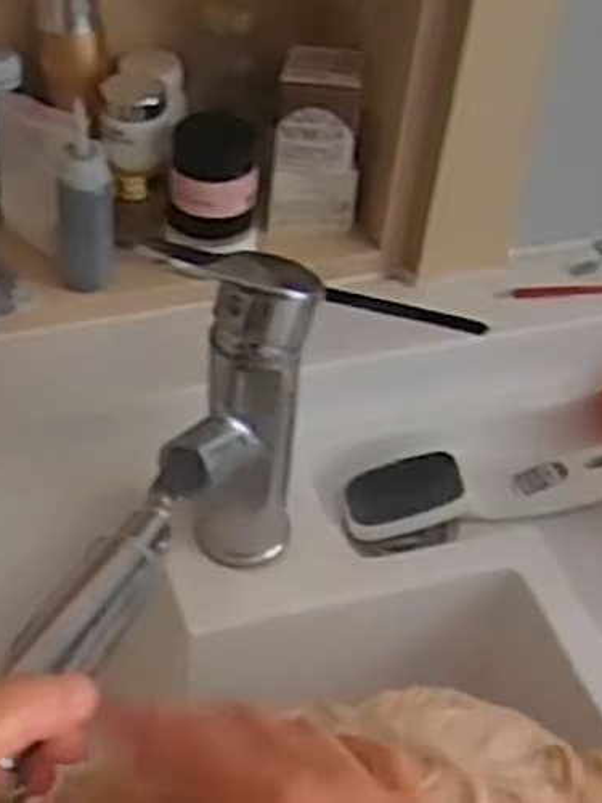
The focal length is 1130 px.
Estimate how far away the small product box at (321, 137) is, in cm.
68.7
